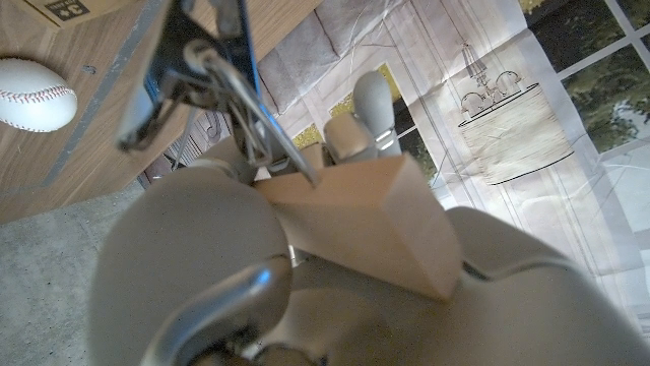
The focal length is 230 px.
Q: I'd like to know which is nearer the camera: the spot at (x=556, y=236) or the spot at (x=306, y=86).
A: spot at (x=556, y=236)
Q: I'd like to know which is nearer the camera: the spot at (x=96, y=228) or the spot at (x=562, y=74).
A: spot at (x=562, y=74)
Q: I'd like to know which is nearer the camera: the spot at (x=83, y=260) or the spot at (x=64, y=143).
A: spot at (x=64, y=143)
Q: What depth does the camera see the spot at (x=321, y=83) at? In centimetres, please. Leave out the unit.
A: 49.9
Q: What's the spatial distance between the spot at (x=321, y=83) and the spot at (x=96, y=228)? In centimetres, please. Leave out the unit.
A: 85.7
Q: distance from the spot at (x=64, y=143) to the spot at (x=562, y=74)? In centimetres, please. Leave out the unit.
A: 85.3
Q: how far the spot at (x=306, y=86) from the spot at (x=83, y=260)
In centimetres, please. Leave out the unit.
A: 83.8
